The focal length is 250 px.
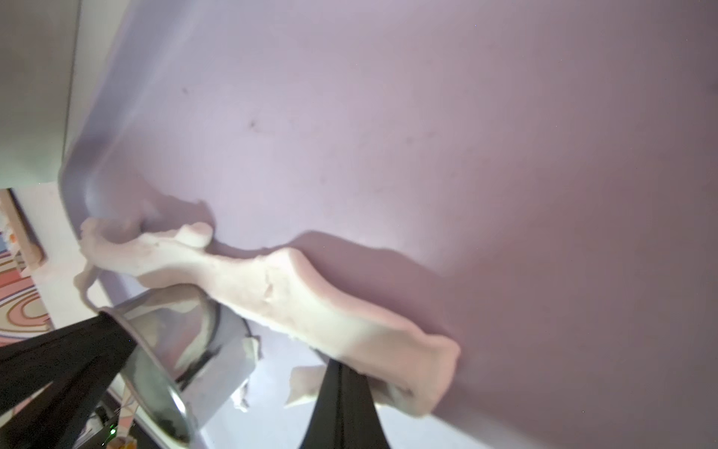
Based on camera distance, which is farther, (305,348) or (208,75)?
(305,348)

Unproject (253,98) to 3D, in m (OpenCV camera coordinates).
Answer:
(-0.030, -0.037, 0.079)

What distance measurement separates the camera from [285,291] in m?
0.09

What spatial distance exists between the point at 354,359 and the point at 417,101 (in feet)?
0.24

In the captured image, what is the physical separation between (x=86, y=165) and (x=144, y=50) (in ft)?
0.36

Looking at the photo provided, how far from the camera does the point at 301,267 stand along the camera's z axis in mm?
86

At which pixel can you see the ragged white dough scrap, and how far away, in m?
(295,296), 0.087 m

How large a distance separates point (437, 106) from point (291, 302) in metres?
0.07

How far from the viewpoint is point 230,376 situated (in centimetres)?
11.9

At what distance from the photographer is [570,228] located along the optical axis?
0.176ft

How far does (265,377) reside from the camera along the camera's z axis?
0.443 feet

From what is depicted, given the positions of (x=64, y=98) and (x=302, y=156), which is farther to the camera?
(x=64, y=98)

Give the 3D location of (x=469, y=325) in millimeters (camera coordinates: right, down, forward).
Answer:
(35, 27, 72)

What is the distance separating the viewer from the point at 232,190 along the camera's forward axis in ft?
0.31

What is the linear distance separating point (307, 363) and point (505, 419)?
0.08 meters

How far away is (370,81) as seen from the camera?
0.06 m

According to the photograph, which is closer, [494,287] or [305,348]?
[494,287]

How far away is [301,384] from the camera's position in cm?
11.4
